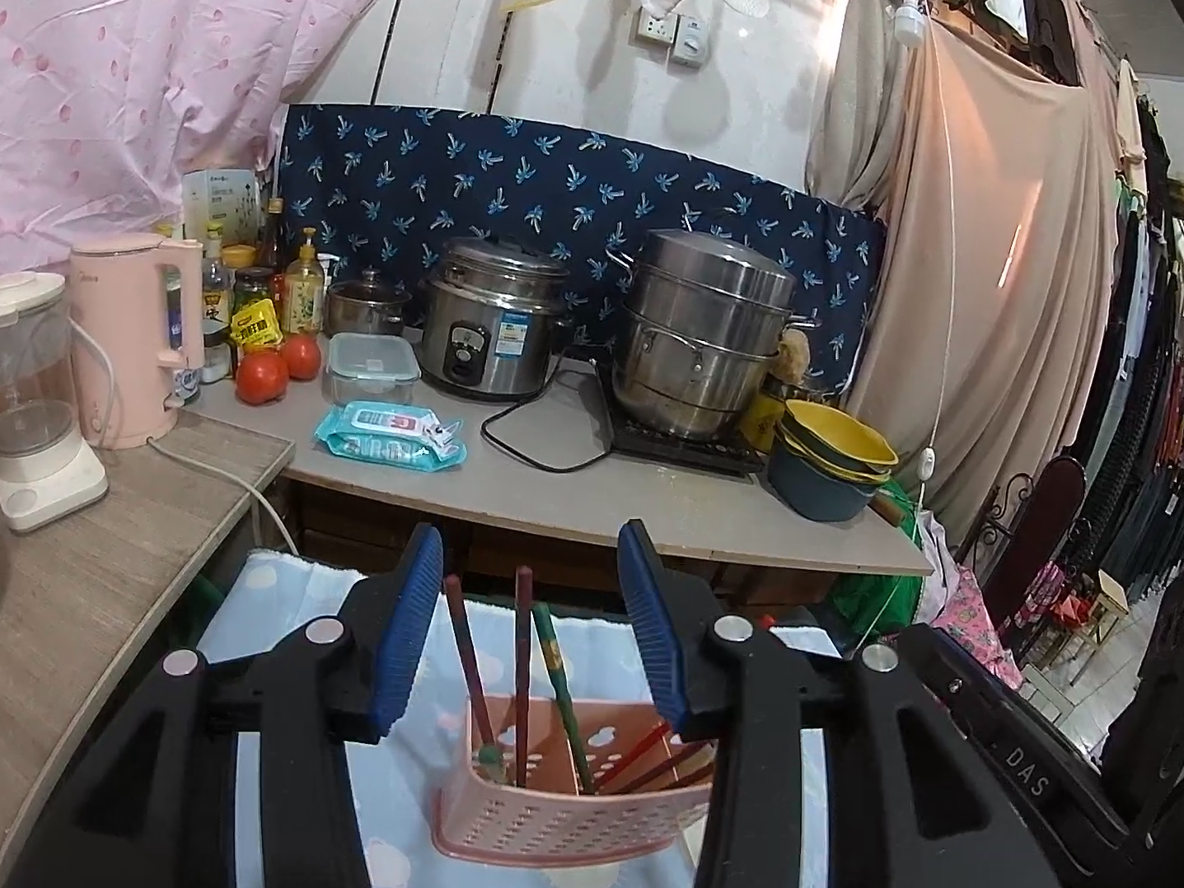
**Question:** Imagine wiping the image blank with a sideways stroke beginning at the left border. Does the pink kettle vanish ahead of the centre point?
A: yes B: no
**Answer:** A

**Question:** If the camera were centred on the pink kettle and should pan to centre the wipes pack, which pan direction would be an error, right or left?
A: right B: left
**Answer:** B

